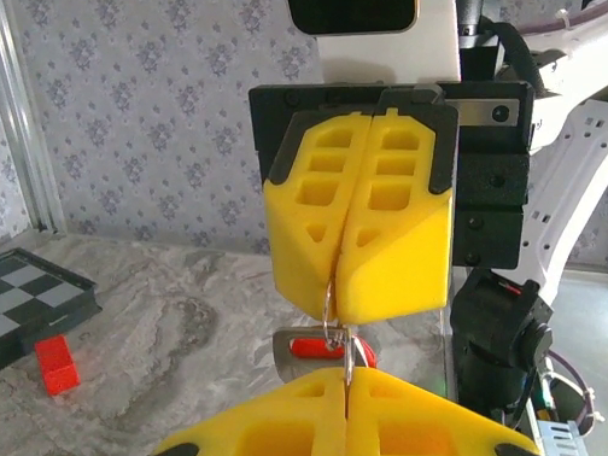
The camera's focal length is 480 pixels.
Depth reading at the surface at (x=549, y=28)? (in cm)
34.1 centimetres.
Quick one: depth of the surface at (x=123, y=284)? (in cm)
70.4 centimetres.
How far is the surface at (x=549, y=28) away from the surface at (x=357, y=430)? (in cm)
37.3 centimetres.
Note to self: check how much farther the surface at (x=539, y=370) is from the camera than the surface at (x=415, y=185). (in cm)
39.9 centimetres.
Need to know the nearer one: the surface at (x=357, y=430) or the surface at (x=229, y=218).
The surface at (x=357, y=430).
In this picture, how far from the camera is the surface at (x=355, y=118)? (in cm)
14.4 centimetres.
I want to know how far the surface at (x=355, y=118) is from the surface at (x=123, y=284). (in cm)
63.5 centimetres.
